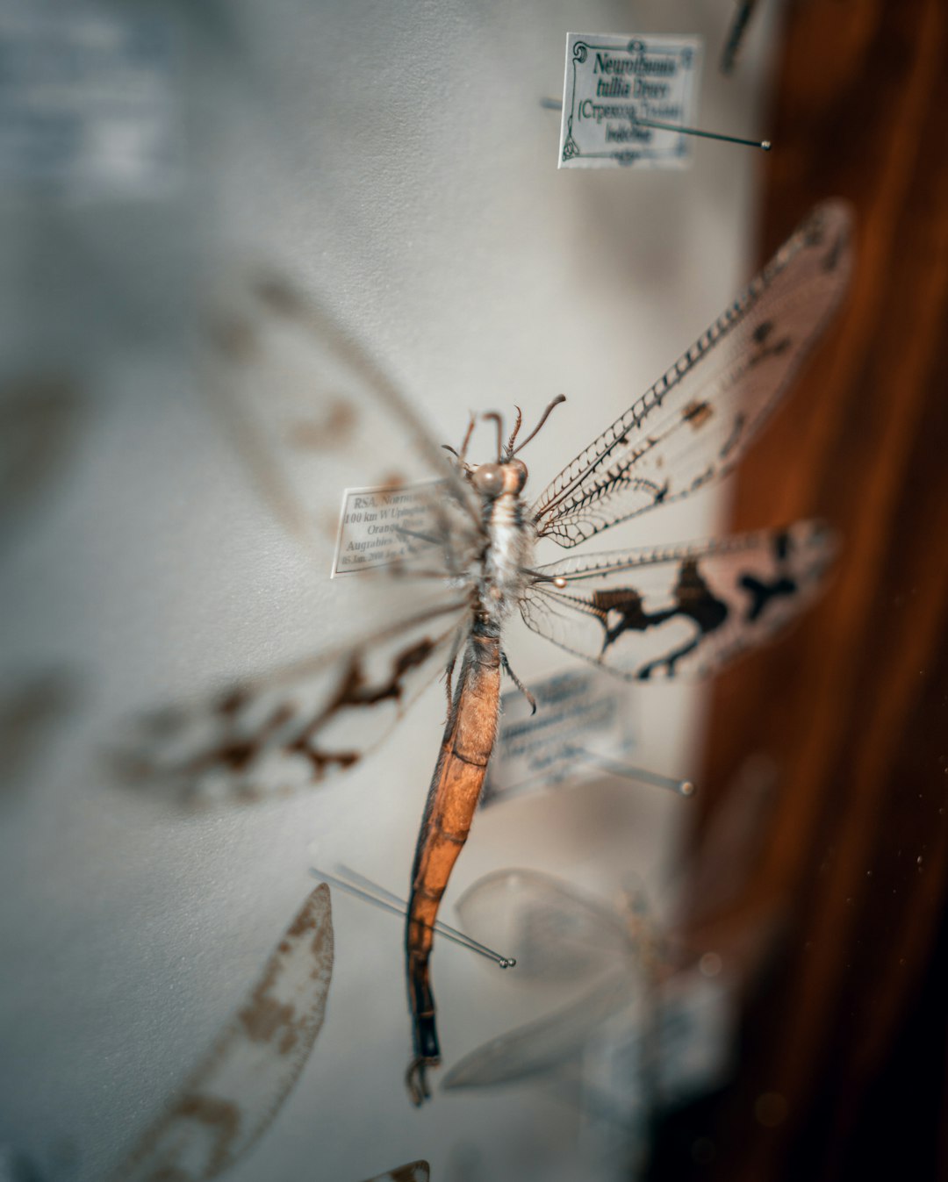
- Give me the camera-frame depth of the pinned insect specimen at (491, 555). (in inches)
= 5
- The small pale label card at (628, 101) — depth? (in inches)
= 5
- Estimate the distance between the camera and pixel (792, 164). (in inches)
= 6
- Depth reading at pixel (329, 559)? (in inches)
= 5
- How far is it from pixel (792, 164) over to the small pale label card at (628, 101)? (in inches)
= 2
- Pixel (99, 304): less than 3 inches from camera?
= no
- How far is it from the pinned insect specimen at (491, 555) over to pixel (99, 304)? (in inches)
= 2
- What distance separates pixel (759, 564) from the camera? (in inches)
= 6
